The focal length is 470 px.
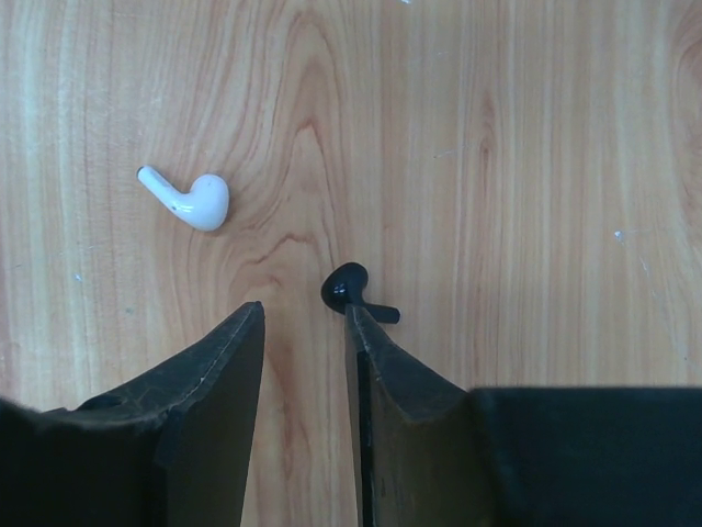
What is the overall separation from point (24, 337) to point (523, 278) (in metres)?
0.182

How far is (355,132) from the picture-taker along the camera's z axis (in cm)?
17.0

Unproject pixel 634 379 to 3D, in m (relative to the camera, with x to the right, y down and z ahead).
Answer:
(0.119, 0.049, 0.204)

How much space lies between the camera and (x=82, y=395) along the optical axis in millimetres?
155

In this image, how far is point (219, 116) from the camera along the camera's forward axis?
0.521 feet

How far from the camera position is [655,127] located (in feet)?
0.647

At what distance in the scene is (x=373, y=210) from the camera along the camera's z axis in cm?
17.3

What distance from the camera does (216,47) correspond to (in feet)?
0.514

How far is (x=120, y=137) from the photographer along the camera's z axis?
15.2cm

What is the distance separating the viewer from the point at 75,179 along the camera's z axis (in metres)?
0.150

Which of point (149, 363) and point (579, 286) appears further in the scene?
point (579, 286)

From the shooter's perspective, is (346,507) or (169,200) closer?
(169,200)

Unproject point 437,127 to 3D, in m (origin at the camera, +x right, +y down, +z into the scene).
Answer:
(0.032, -0.050, 0.177)

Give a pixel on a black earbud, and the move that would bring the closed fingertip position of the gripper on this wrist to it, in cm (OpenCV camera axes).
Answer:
(350,292), offset (1.5, -0.7, 1.6)

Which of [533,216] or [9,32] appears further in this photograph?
[533,216]

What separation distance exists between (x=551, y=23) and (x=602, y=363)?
5.39 inches

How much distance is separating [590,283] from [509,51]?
0.097 m

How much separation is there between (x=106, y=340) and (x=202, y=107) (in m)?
0.086
